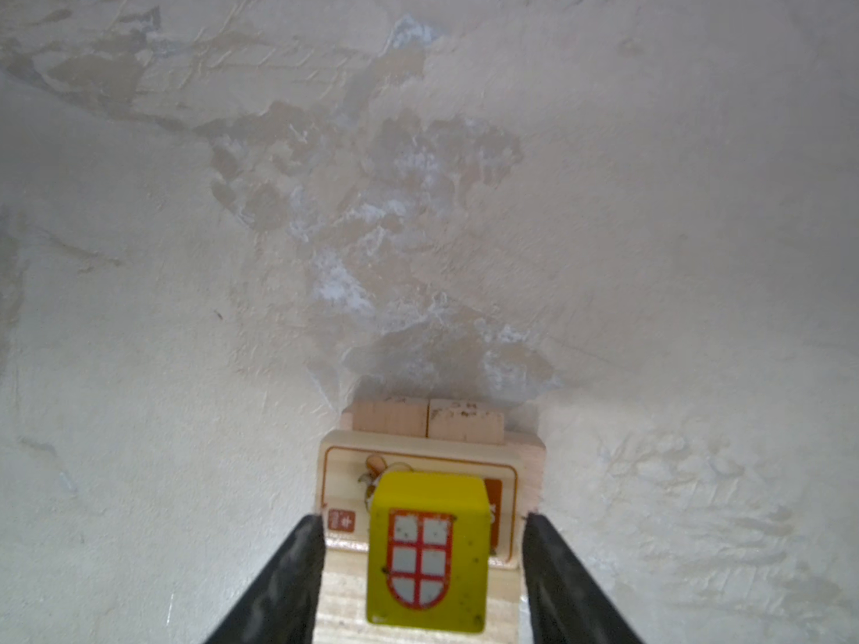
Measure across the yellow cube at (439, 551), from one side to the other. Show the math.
Physical span ≈ 2.8 cm
Edge pixels: (369, 547), (488, 555)
Span in pixels = √((488 − 369)² + (555 − 547)²) = 119 px
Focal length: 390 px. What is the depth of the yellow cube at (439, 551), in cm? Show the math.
Depth = focal length × physical span ÷ span in pixels = 390 × 2.8 ÷ 119 = 9.2 cm
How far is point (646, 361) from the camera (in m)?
0.15
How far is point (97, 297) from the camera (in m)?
0.17
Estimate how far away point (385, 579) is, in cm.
9.4
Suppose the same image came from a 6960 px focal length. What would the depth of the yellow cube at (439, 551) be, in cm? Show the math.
Depth = focal length × physical span ÷ span in pixels = 6960 × 2.8 ÷ 119 = 163.8 cm
